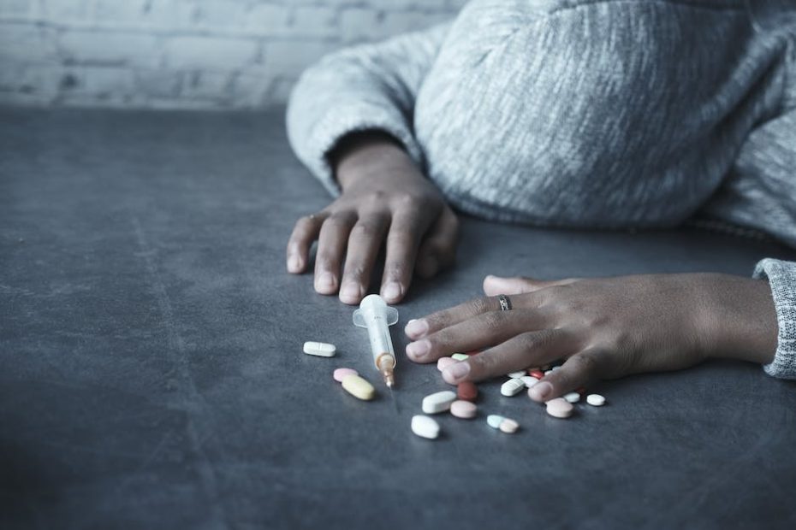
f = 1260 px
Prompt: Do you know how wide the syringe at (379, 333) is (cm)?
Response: 1.9cm

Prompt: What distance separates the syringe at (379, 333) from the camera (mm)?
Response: 708mm

